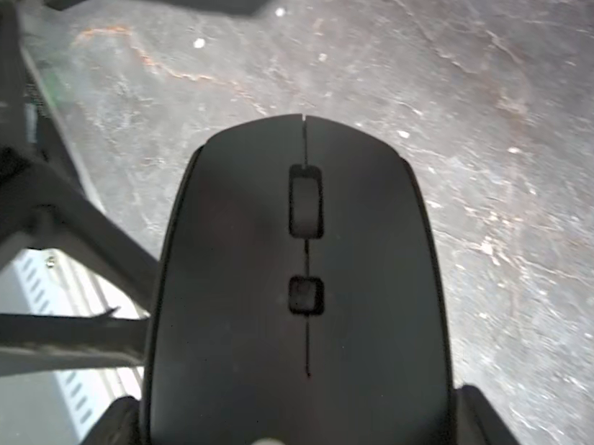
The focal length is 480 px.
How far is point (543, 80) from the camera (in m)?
0.241
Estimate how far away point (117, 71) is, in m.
0.410
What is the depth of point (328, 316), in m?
0.081
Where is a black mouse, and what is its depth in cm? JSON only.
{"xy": [299, 407], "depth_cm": 7.5}
